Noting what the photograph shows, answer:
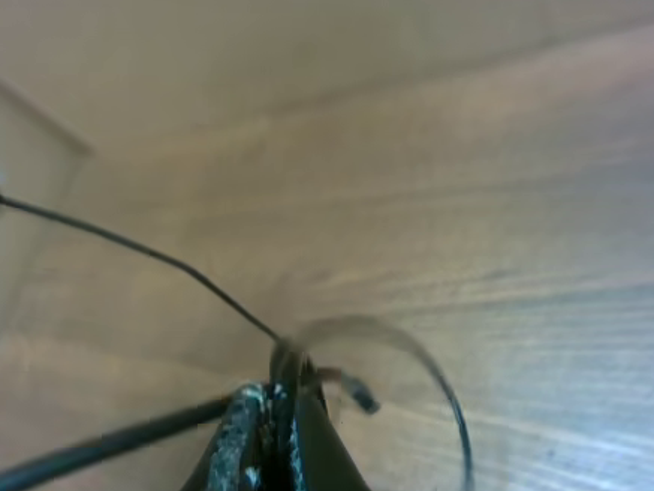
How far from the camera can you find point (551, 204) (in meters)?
0.440

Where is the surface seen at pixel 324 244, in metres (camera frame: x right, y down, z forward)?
(-0.004, -0.001, 0.547)

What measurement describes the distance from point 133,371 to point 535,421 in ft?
1.541

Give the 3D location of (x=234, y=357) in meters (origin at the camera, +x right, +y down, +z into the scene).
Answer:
(-0.104, 0.125, 0.540)

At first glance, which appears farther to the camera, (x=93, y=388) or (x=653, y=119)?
(x=93, y=388)

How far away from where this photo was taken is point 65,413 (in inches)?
25.33

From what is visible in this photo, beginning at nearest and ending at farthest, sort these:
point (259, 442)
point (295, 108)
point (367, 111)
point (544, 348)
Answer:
1. point (259, 442)
2. point (544, 348)
3. point (367, 111)
4. point (295, 108)

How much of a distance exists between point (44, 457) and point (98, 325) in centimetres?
18.5

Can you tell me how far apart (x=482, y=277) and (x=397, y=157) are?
177 millimetres

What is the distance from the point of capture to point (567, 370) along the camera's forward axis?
1.238ft

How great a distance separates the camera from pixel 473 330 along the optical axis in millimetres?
425

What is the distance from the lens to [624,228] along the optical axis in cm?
40.3

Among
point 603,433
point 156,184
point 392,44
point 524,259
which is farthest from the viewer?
point 156,184

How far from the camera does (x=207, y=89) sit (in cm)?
69.1

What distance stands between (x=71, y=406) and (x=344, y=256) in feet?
1.451

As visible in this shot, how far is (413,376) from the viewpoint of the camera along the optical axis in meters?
0.432

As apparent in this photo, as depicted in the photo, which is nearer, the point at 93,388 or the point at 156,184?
the point at 93,388

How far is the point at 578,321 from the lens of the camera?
389mm

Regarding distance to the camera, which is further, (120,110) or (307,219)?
(120,110)

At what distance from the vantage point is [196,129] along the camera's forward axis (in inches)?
31.16

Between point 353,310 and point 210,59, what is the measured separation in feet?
1.284

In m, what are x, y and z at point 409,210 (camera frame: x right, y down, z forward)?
(0.084, -0.037, 0.511)

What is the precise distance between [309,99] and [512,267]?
37.2cm
